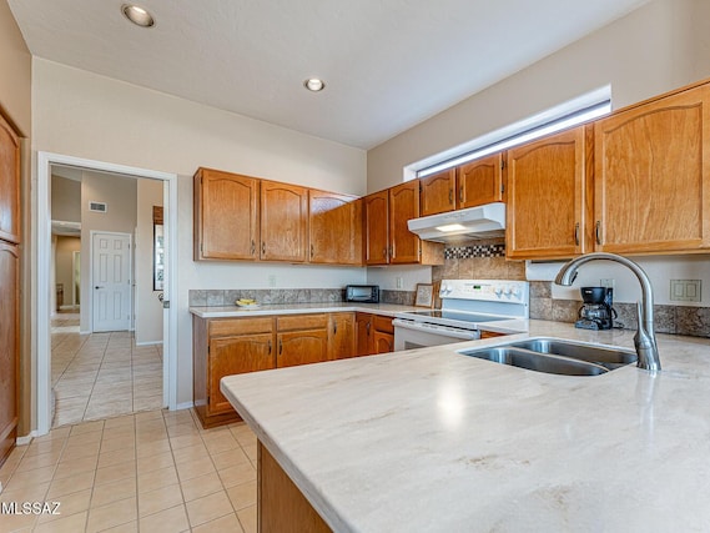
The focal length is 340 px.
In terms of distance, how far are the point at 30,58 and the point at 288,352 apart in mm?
2880

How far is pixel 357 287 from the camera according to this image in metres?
3.75

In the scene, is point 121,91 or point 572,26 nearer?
point 572,26

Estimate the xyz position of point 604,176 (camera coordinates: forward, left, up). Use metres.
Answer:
(1.90, -1.36, 0.49)

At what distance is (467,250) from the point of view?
3.06 metres

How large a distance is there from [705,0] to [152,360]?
233 inches

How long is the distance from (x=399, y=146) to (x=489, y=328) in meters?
2.42

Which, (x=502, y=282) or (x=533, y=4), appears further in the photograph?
(x=502, y=282)

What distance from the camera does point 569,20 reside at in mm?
2122

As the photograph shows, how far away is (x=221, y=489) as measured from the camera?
1.87 metres

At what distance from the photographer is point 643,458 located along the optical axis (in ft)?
1.82

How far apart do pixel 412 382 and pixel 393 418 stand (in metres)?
0.25

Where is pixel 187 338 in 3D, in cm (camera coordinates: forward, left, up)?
(302, 148, -64)

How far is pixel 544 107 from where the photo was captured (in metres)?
2.48

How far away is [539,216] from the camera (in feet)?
7.22

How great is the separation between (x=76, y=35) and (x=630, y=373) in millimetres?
3473

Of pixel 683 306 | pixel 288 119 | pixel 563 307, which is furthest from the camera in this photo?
pixel 288 119

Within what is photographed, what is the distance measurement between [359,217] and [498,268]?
1.60 meters

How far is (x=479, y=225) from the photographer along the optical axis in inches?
97.9

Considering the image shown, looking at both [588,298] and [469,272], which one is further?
[469,272]

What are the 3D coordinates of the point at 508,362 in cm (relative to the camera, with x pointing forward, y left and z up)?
(150, -66, -42)

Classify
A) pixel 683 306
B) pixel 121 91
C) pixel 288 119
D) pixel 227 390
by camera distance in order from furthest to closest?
pixel 288 119, pixel 121 91, pixel 683 306, pixel 227 390

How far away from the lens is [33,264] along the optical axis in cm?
242
